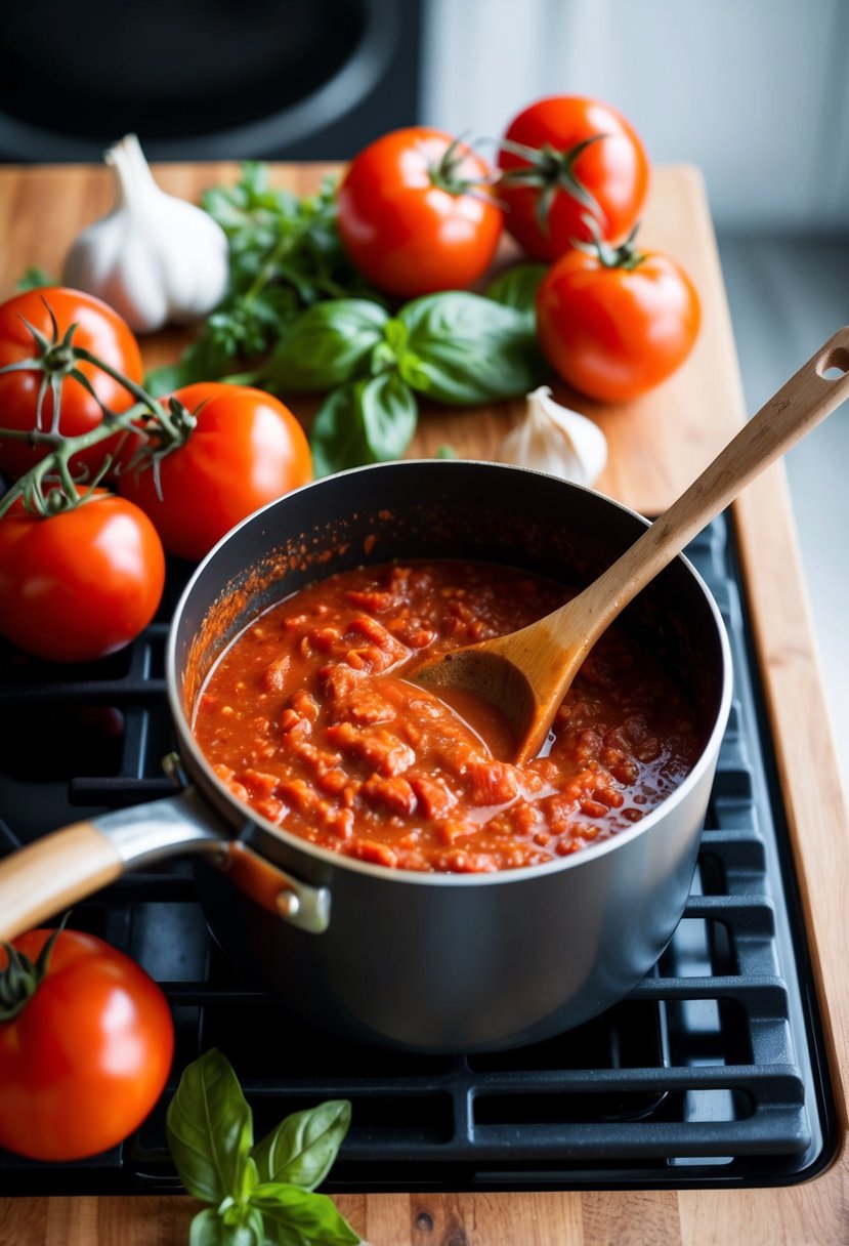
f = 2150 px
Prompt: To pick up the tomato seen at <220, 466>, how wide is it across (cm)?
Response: About 6.6 centimetres, judging by the image.

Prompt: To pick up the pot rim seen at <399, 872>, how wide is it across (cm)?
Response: About 15.8 centimetres, judging by the image.

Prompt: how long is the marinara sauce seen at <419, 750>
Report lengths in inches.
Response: Around 6.5 inches long.

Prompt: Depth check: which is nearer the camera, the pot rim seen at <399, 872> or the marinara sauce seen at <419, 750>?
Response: It's the pot rim.

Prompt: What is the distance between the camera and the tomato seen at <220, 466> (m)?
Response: Maybe 0.793 metres.

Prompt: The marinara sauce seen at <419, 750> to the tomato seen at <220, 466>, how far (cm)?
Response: They're about 15.1 centimetres apart.

